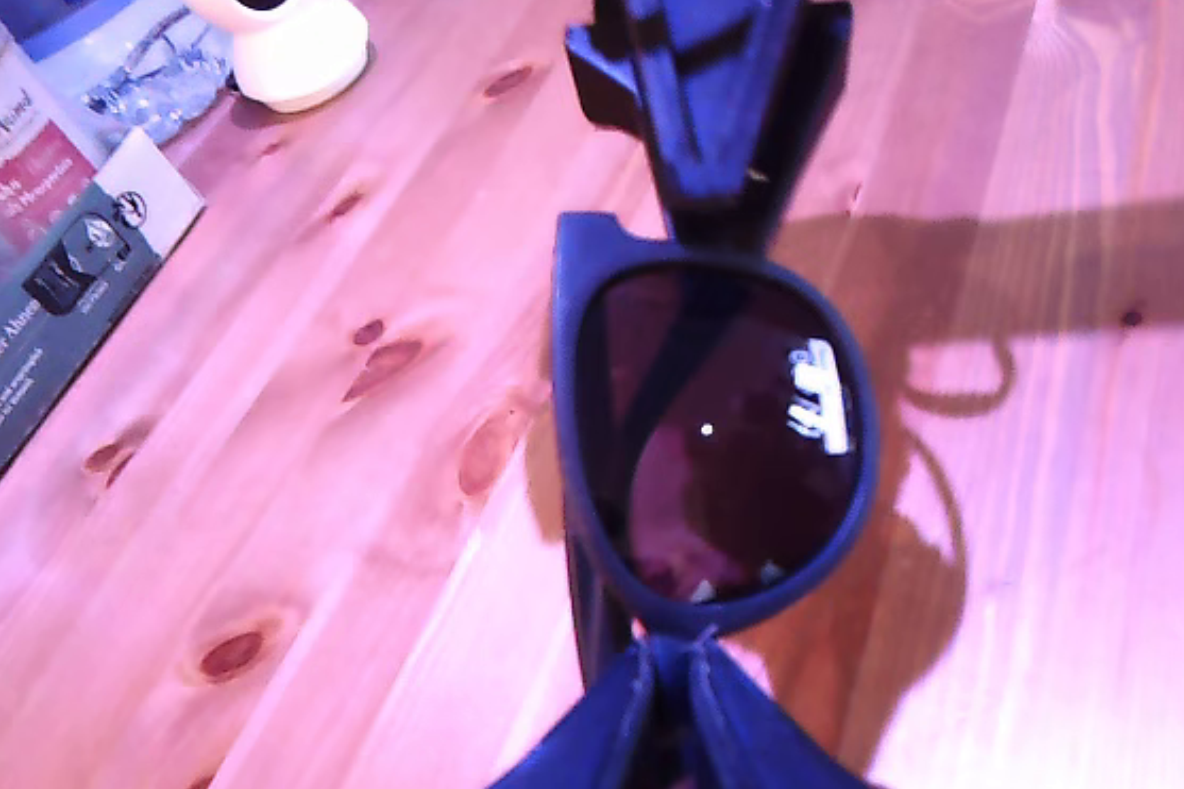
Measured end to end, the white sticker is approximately 1.5 cm.
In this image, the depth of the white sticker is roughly 14.2 cm.
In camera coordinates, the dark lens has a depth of 13.8 cm.
